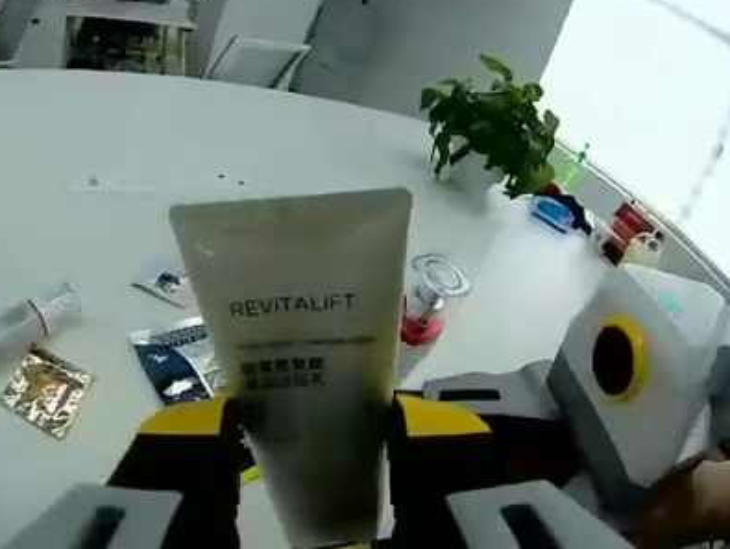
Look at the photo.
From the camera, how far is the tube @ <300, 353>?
Maybe 0.098 meters.
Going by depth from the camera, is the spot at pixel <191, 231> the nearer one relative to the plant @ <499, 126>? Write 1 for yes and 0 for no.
1
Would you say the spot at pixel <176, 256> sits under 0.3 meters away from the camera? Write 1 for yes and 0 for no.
0
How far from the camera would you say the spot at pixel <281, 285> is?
About 0.091 meters.
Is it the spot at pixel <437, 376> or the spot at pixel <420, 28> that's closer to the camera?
The closer one is the spot at pixel <437, 376>.
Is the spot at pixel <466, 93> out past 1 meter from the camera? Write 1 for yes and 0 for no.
0
